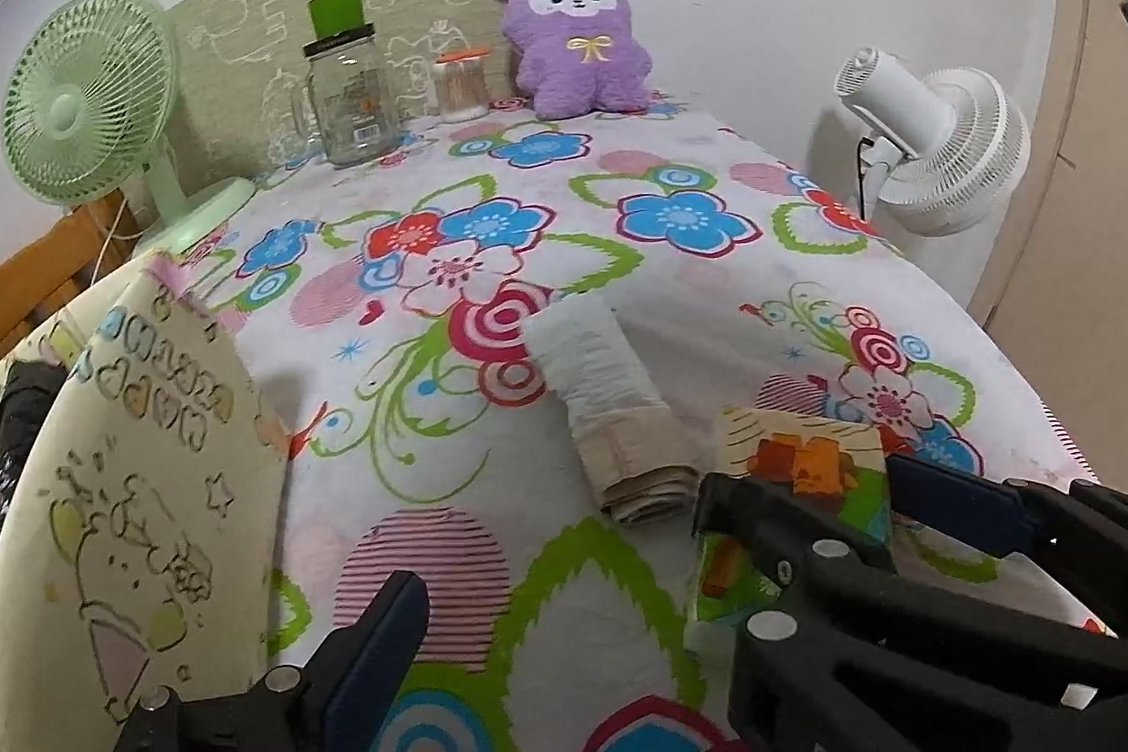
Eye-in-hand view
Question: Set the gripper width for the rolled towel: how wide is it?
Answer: Roughly 3.2 centimeters

